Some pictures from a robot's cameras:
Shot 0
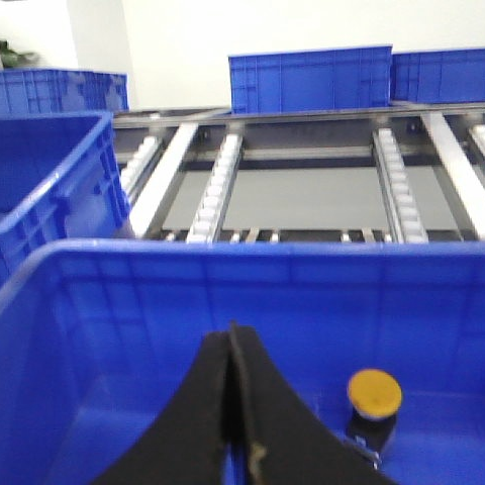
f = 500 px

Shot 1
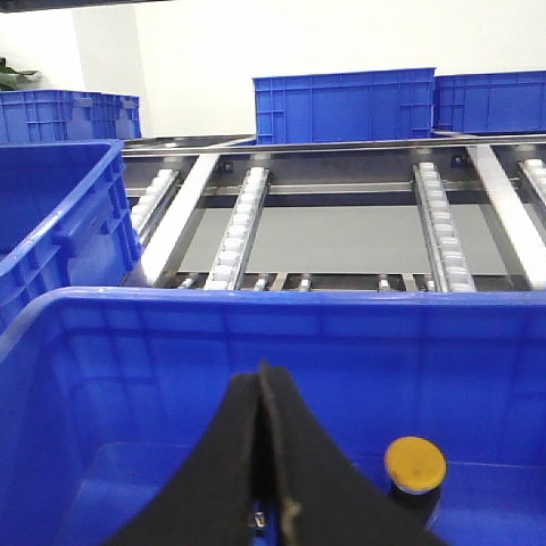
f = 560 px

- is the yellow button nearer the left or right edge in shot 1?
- Right.
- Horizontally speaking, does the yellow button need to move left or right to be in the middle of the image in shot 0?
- Left.
